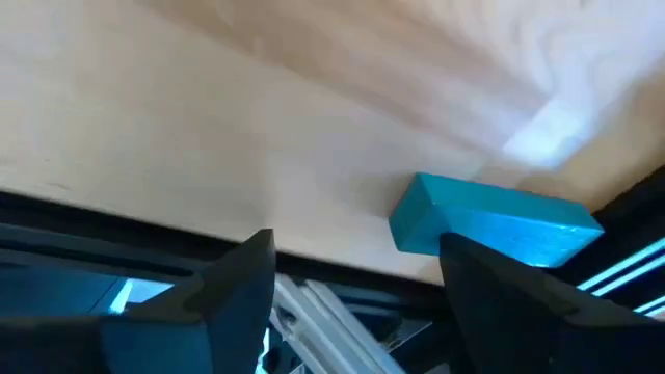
Q: how far the long blue block at x=536, y=228 from gripper fingers
I need it in m. No need to be exact.
A: about 0.06 m
